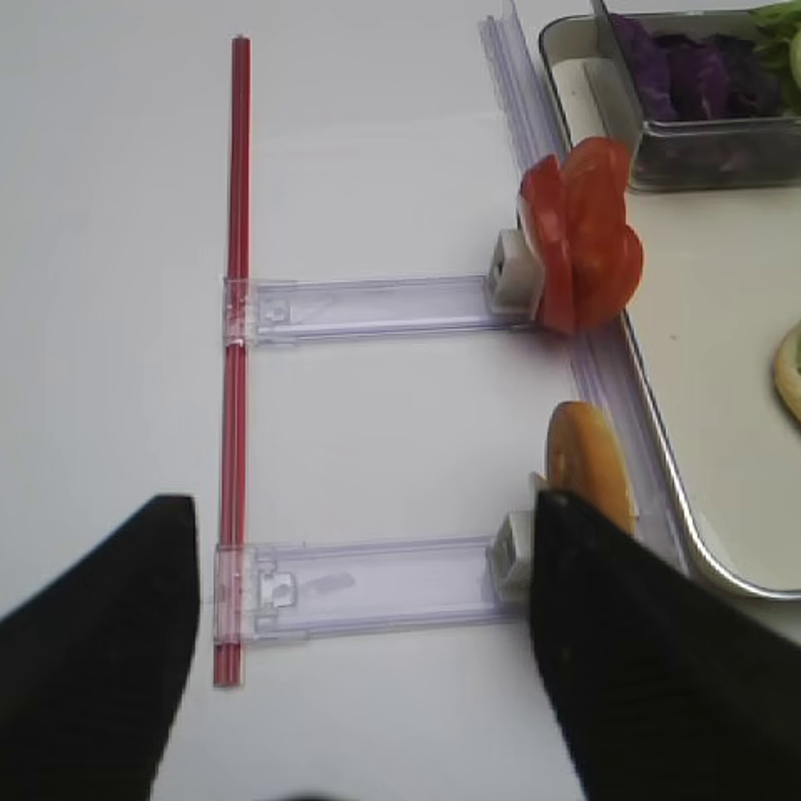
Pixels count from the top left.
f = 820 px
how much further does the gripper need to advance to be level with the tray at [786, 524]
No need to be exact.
8 inches
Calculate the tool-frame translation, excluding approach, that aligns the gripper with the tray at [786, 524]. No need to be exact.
Right 7 inches / down 5 inches
